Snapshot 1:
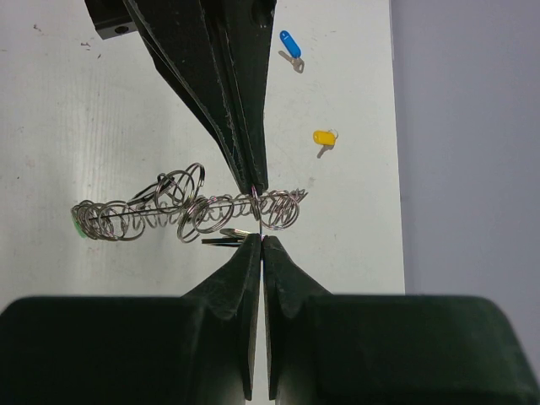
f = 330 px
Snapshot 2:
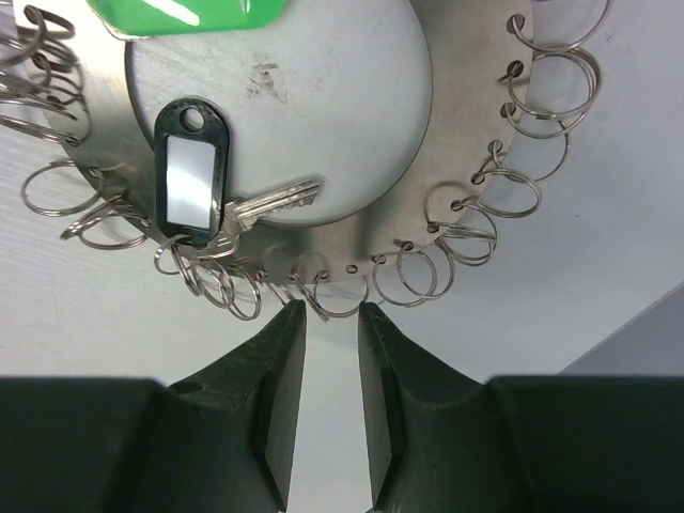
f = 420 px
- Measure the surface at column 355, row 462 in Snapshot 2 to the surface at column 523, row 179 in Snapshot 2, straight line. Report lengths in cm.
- 22.0 cm
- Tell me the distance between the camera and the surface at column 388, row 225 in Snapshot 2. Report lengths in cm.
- 14.6 cm
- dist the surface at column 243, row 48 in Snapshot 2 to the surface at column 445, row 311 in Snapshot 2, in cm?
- 12.6 cm
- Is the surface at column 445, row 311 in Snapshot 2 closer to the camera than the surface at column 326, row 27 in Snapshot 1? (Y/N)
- Y
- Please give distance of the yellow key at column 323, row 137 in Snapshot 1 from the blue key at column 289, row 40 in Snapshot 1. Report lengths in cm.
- 16.5 cm
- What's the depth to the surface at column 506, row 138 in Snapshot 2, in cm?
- 12.5 cm
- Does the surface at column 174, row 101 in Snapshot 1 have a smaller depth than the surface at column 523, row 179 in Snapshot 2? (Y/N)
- N
